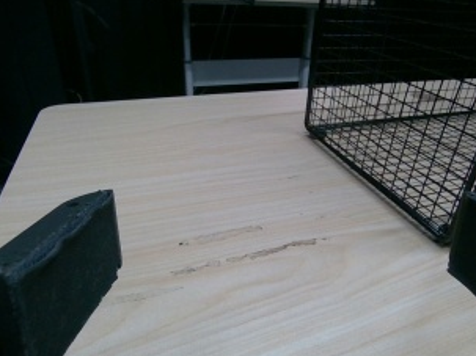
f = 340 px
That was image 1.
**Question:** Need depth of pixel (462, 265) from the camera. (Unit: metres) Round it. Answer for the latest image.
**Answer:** Close to 0.08m.

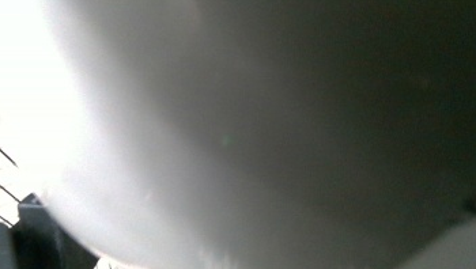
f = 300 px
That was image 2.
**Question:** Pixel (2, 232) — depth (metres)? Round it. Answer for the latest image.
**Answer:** Around 0.06m.

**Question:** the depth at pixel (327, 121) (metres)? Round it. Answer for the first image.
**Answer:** Its depth is about 0.44m.

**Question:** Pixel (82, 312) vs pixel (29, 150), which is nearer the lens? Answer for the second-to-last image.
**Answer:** Pixel (82, 312), by the look of it.

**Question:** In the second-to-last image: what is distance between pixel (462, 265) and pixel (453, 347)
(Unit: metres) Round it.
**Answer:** Roughly 0.11m in a straight line.

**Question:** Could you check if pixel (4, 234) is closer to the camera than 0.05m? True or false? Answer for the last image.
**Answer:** False

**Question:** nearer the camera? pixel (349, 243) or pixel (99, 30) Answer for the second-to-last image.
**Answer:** Pixel (349, 243), it seems.

